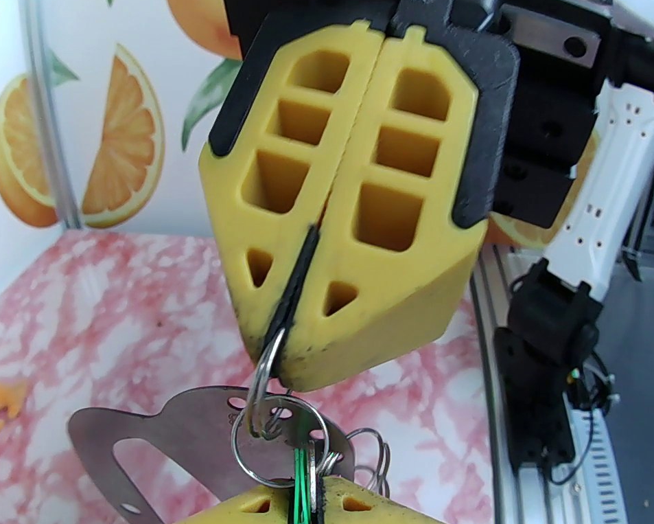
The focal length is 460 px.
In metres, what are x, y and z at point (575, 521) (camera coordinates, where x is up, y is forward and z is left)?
(-0.229, 0.314, -0.225)

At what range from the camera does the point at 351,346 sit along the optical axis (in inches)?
2.85

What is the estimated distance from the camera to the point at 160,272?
0.647m

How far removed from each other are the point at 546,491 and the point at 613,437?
0.110 meters

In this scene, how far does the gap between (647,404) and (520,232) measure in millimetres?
355

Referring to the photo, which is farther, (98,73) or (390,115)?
(98,73)

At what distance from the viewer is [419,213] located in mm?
73

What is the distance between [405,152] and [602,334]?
580 millimetres

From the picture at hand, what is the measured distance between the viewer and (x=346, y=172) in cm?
7.5

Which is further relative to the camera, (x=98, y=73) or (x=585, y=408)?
(x=98, y=73)

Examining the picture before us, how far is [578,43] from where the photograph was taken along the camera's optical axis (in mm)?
89

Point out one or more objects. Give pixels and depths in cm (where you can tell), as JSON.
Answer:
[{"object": "bright green key", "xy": [301, 483], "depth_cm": 7.8}, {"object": "small wire ring", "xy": [267, 352]}, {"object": "grey metal keyring", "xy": [239, 457]}]

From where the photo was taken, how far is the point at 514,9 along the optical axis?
0.090 meters

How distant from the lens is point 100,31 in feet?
1.988

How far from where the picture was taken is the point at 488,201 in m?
0.070

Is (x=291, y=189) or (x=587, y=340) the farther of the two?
(x=587, y=340)

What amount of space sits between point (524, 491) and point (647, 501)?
14.0 cm

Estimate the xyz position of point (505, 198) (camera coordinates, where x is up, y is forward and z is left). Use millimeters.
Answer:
(18, 127, -52)
